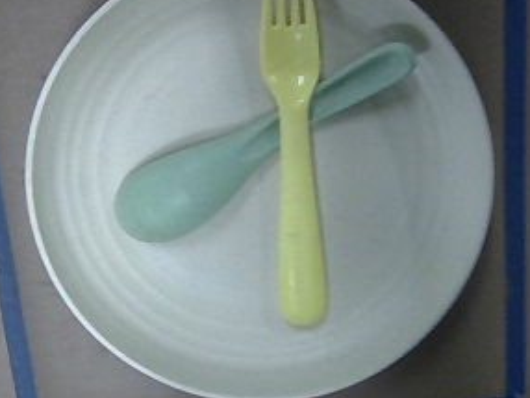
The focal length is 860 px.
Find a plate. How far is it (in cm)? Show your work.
Location: (158, 71)
Edges: (26, 174), (492, 174)
Span in pixels = 492 - 26 = 466 px
Real span ≈ 18.9 cm
Distance = focal length × real span / span in pixels = 860 × 18.9 / 466 = 34.9 cm
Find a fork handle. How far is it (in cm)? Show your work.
Location: (301, 247)
Edges: (302, 104), (302, 324)
Span in pixels = 324 - 104 = 220 px
Real span ≈ 8.9 cm
Distance = focal length × real span / span in pixels = 860 × 8.9 / 220 = 34.8 cm
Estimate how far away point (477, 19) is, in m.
0.34
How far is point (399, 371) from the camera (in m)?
0.38
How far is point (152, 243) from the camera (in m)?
0.36
